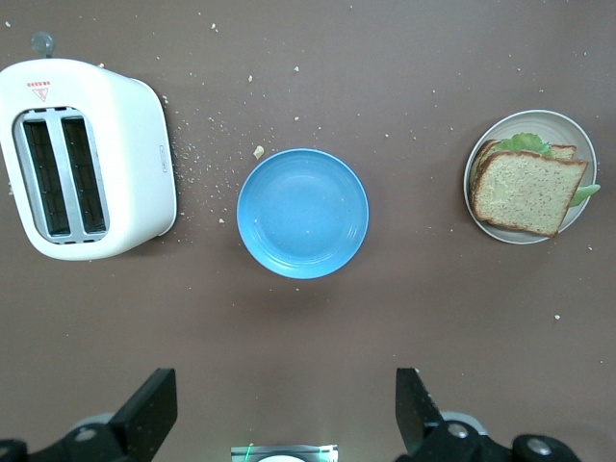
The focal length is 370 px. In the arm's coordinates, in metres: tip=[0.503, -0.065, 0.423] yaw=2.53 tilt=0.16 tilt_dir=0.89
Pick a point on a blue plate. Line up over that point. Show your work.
Blue plate: pixel (302, 204)
Spot straight below the gripper: (307, 208)
Gap right in the image ≈ -0.007 m
Gap up in the image ≈ 0.006 m
Image right, in the arm's axes = (cos(yaw), sin(yaw)) = (cos(2.53), sin(2.53)) = (-0.819, 0.574)
Image up, in the arm's axes = (-sin(yaw), cos(yaw)) = (-0.574, -0.819)
Move = gap right · image right + gap up · image up = -0.007 · (-0.819, 0.574) + 0.006 · (-0.574, -0.819) = (0.002, -0.009) m
Target = tip + move = (0.503, -0.065) + (0.002, -0.009) = (0.505, -0.074) m
Distance to move = √(0.002² + (-0.009)²) = 0.009 m
Lined up before moving (within 0.02 m)? 0.009 < 0.02, so yes
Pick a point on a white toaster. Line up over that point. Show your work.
White toaster: pixel (84, 140)
Spot straight below the gripper: (307, 208)
Gap right in the image ≈ -0.254 m
Gap up in the image ≈ 0.108 m
Image right, in the arm's axes = (cos(yaw), sin(yaw)) = (cos(2.53), sin(2.53)) = (-0.819, 0.574)
Image up, in the arm's axes = (-sin(yaw), cos(yaw)) = (-0.574, -0.819)
Move = gap right · image right + gap up · image up = -0.254 · (-0.819, 0.574) + 0.108 · (-0.574, -0.819) = (0.146, -0.234) m
Target = tip + move = (0.503, -0.065) + (0.146, -0.234) = (0.649, -0.299) m
Distance to move = √(0.146² + (-0.234)²) = 0.276 m
Lined up before moving (within 0.02 m)? 0.276 ≥ 0.02, so no
